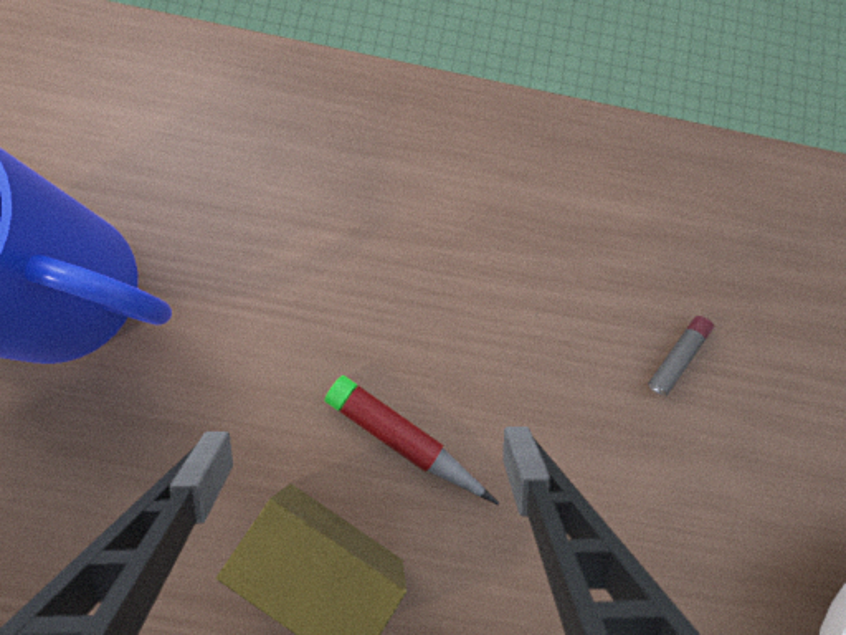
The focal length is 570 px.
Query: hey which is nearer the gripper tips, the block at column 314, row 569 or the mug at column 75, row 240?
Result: the block
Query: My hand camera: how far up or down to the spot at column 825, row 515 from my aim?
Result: 10.2 centimeters down
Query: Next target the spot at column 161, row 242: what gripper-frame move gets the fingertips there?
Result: 11.1 centimeters to the left, 2.7 centimeters up and 15.1 centimeters forward
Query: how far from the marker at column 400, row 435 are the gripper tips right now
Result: 11.1 centimeters
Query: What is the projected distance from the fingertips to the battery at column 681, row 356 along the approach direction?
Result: 12.3 centimeters
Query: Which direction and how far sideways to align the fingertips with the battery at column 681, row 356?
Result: 14.6 centimeters to the right
